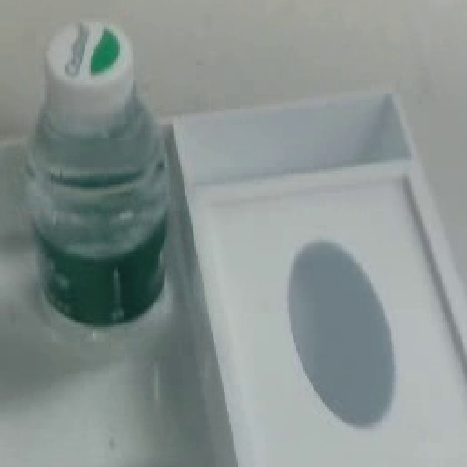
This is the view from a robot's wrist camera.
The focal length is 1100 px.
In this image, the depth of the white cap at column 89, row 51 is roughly 39.6 centimetres.
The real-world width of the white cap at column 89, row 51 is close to 3.0 centimetres.
